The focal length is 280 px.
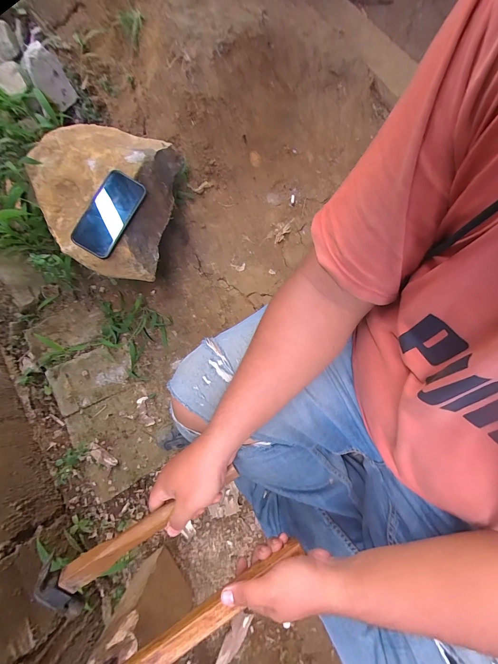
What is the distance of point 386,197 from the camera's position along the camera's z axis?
0.232 metres

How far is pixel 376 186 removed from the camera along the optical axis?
237mm

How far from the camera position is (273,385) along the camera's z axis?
0.347 m

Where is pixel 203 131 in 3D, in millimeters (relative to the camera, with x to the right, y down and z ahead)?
(-115, -507, 716)

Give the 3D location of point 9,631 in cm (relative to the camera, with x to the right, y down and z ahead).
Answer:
(-35.1, 43.8, 41.4)

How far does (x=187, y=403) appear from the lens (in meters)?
0.415

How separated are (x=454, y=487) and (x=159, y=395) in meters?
0.569

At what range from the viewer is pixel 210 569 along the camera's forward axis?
608mm

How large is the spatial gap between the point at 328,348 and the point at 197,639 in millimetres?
369

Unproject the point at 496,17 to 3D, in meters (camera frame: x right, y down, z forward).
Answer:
(0.133, -0.169, 0.152)

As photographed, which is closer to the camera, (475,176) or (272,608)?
(475,176)

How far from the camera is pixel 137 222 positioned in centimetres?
59.1

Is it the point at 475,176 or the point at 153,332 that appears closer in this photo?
the point at 475,176

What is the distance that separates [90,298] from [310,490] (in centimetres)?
66.2

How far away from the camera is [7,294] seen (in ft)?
2.266

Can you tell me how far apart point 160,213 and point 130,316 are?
0.254 metres

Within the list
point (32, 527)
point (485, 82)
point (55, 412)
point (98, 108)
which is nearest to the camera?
point (485, 82)

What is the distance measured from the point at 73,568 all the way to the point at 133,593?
7.03 inches

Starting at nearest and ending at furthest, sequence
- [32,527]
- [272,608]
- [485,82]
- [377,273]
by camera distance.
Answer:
[485,82]
[377,273]
[272,608]
[32,527]

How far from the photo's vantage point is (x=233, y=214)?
2.496 feet

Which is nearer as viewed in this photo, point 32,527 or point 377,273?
point 377,273

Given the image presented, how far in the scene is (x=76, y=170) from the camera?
1.961 feet

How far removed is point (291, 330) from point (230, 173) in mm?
598
